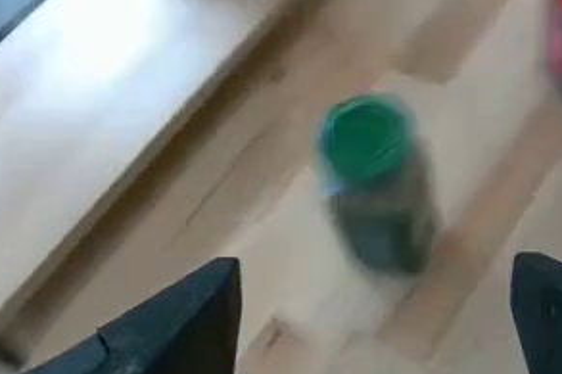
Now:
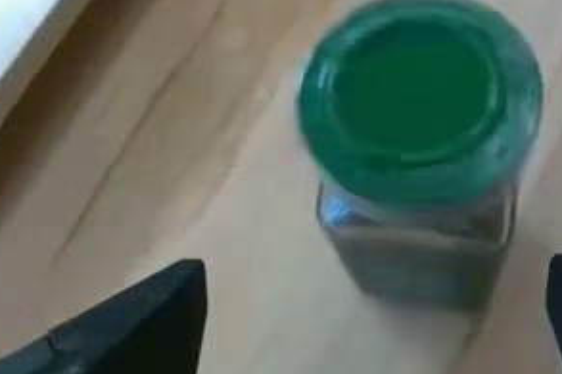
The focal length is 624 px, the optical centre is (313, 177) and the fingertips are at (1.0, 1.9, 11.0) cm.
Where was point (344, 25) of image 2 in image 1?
[344, 104]
